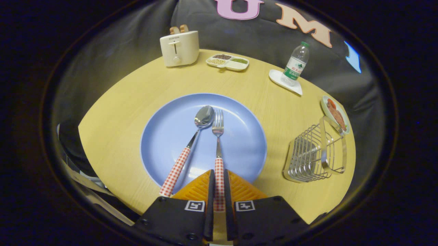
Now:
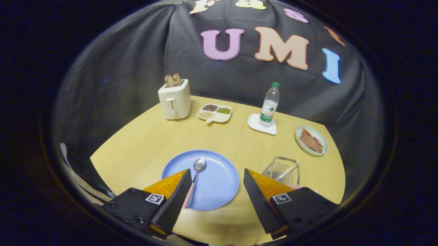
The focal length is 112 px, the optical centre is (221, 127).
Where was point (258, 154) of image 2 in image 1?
[284, 112]
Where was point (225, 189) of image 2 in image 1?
[241, 157]
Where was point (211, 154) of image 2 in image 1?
[224, 101]
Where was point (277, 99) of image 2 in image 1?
[306, 59]
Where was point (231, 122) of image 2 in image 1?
[249, 72]
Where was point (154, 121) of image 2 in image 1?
[152, 71]
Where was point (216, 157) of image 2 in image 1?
[231, 106]
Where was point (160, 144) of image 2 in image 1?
[154, 92]
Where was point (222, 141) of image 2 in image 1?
[238, 90]
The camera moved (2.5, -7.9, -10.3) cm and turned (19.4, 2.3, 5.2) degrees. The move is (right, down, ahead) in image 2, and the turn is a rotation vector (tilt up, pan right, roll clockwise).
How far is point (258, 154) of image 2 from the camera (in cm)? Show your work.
In image 1: (284, 112)
Lens distortion: too large to triangulate
Depth: about 37.0 cm
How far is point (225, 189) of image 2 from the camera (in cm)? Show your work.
In image 1: (241, 157)
Lens distortion: too large to triangulate
Depth: about 25.3 cm
